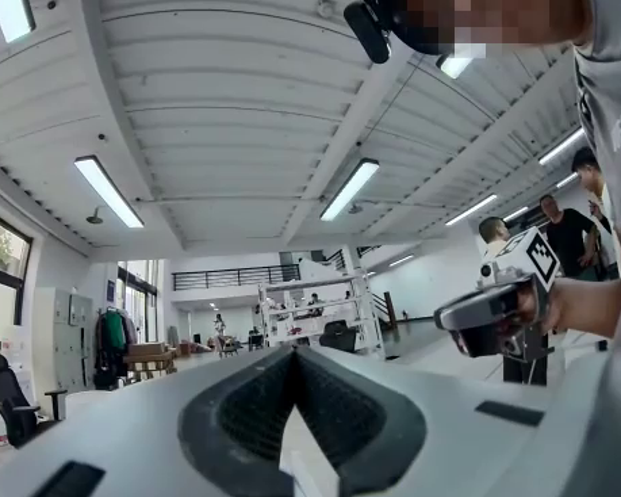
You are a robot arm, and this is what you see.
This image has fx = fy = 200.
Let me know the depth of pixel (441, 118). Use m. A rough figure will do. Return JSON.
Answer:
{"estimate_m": 1.86}
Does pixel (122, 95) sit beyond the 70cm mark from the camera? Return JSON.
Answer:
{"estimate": true}
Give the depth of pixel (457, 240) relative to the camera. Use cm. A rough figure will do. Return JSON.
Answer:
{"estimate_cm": 478}
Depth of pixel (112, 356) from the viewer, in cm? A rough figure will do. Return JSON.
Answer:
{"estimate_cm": 235}
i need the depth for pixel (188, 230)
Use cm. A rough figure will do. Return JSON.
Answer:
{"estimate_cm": 307}
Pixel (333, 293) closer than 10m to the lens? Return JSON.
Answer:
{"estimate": true}
